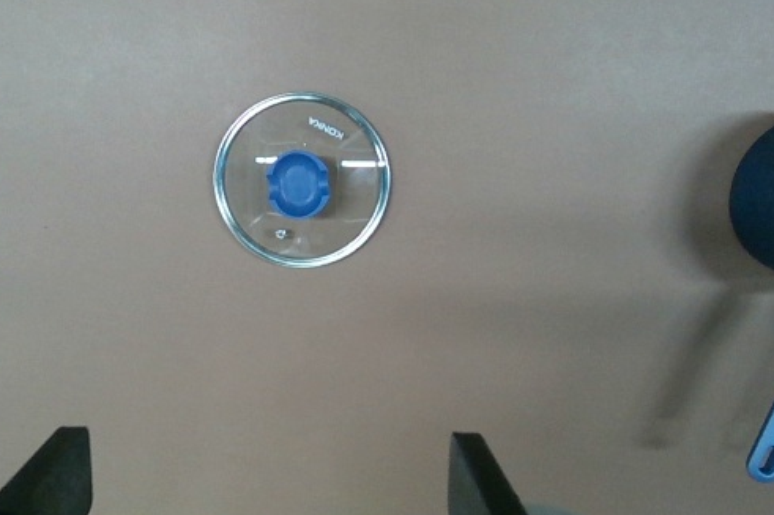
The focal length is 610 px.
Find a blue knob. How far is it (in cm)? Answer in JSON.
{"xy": [298, 175], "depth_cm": 55.3}
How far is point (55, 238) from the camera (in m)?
0.63
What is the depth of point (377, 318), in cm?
62.8
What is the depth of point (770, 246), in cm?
54.3
